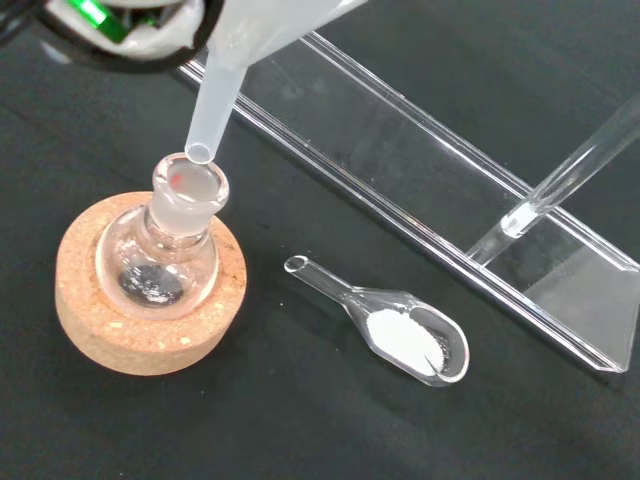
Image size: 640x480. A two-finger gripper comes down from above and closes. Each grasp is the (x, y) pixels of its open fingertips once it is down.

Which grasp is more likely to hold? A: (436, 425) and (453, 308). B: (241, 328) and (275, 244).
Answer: A

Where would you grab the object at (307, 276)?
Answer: [[325, 346], [358, 262]]

